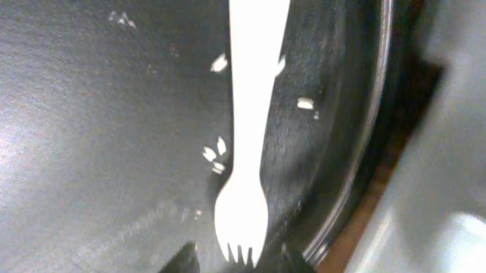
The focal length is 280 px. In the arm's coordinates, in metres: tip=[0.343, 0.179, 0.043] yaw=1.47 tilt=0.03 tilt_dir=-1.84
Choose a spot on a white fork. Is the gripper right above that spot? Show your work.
White fork: at (257, 15)
Spot straight below the gripper: (238, 188)
Gap right in the image ≈ 0.006 m
Gap up in the image ≈ 0.075 m
Image right, in the arm's axes = (cos(yaw), sin(yaw)) = (cos(1.47), sin(1.47)) = (0.101, 0.995)
Image up, in the arm's axes = (-sin(yaw), cos(yaw)) = (-0.995, 0.101)
Move = gap right · image right + gap up · image up = 0.006 · (0.101, 0.995) + 0.075 · (-0.995, 0.101) = (-0.074, 0.014) m
Target = tip + move = (0.343, 0.179) + (-0.074, 0.014) = (0.269, 0.193) m
Distance to move = √((-0.074)² + 0.014²) = 0.075 m
Lined up (within 0.02 m)? 0.075 ≥ 0.02, so no
